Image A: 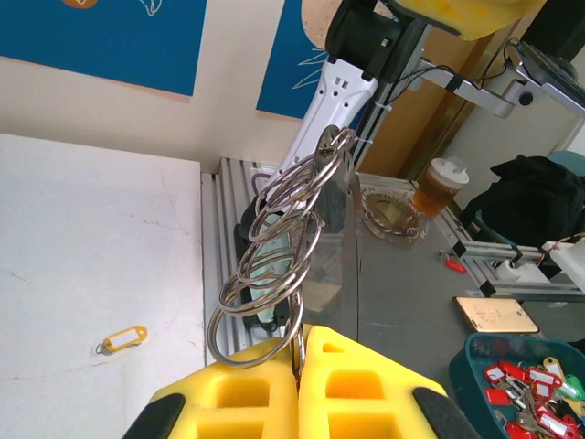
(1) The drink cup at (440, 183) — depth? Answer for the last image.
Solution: 31.1 in
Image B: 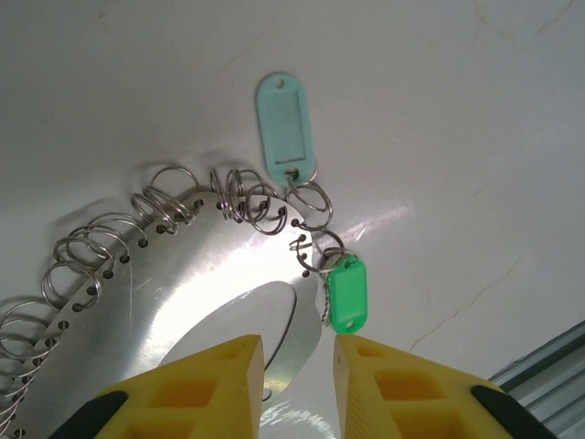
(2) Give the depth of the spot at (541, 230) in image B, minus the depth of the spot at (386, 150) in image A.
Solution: -35.4 in
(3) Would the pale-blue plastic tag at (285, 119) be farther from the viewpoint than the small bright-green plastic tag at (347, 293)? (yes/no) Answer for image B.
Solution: no
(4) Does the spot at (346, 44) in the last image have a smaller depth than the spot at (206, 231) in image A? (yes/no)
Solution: yes
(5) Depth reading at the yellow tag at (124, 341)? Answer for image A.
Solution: 16.9 in
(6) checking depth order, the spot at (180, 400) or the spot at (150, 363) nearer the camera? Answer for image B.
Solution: the spot at (180, 400)
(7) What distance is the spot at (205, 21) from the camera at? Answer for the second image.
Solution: 5.4 in
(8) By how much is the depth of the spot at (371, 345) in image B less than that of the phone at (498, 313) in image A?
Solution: 23.0 in
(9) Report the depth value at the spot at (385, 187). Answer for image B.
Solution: 7.3 in
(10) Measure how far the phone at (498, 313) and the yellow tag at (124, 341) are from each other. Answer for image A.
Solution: 25.0 in
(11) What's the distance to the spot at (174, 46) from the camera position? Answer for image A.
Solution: 24.3 in
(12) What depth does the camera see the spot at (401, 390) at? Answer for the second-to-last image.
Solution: 2.5 in
